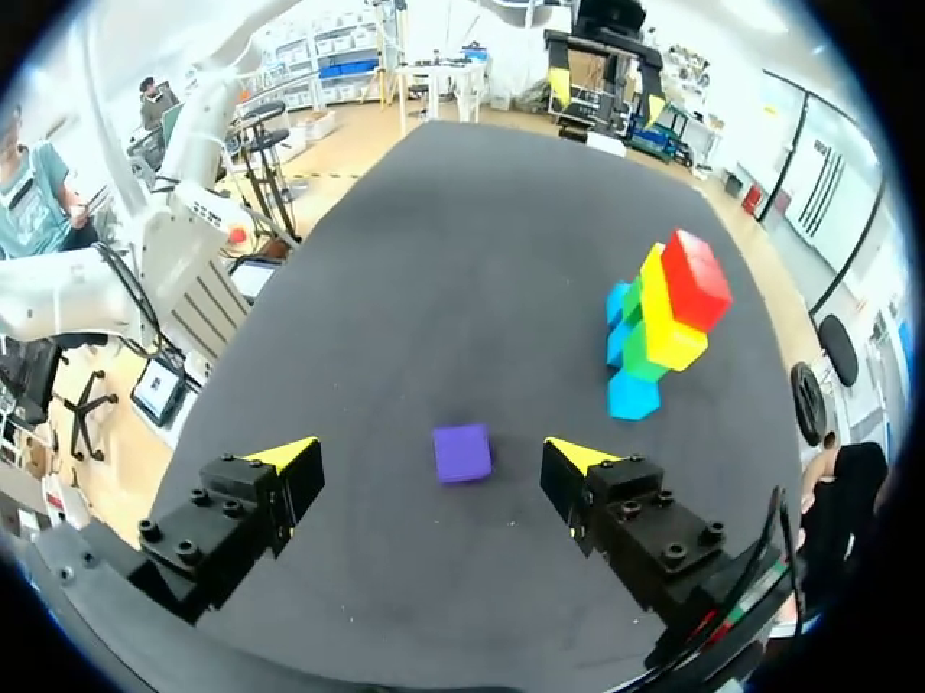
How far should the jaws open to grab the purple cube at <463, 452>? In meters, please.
I'd estimate 0.031 meters.

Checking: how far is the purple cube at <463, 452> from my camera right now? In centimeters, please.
Roughly 16.1 centimeters.

